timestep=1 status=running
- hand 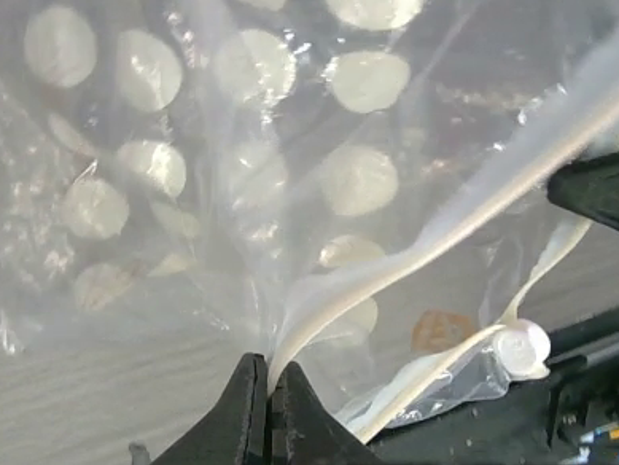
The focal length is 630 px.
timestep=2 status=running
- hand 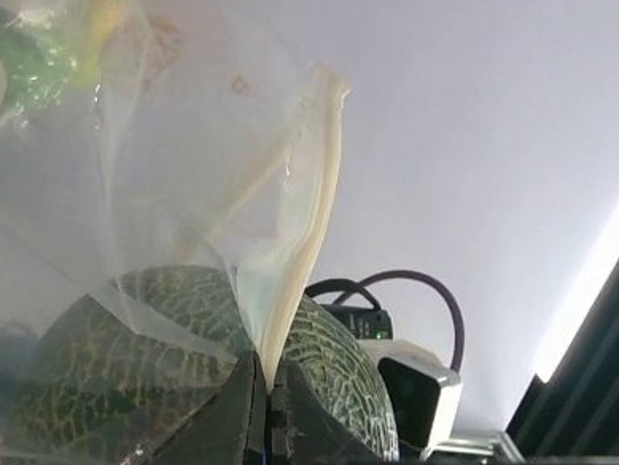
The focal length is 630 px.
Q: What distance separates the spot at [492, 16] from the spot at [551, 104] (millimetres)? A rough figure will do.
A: 153mm
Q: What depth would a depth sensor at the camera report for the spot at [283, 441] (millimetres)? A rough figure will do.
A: 88mm
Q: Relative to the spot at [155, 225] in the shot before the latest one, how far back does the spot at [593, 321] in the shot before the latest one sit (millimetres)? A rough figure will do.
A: 234mm
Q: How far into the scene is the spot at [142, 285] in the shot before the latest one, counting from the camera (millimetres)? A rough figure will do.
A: 306mm
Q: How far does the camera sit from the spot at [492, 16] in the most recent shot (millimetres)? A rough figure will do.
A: 803mm
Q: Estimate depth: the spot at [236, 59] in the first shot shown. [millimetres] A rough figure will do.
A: 303mm
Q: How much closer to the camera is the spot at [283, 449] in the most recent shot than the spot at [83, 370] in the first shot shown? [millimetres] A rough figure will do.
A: 224mm
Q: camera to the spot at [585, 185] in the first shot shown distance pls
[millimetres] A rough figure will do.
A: 244mm
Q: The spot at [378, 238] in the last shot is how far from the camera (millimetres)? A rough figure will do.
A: 912mm
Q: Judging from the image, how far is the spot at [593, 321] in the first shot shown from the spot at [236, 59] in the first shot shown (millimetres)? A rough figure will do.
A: 393mm
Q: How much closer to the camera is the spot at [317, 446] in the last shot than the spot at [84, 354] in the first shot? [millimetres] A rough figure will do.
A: 221mm
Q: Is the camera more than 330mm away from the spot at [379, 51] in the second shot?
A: Yes
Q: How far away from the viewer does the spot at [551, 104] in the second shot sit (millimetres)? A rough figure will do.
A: 870mm
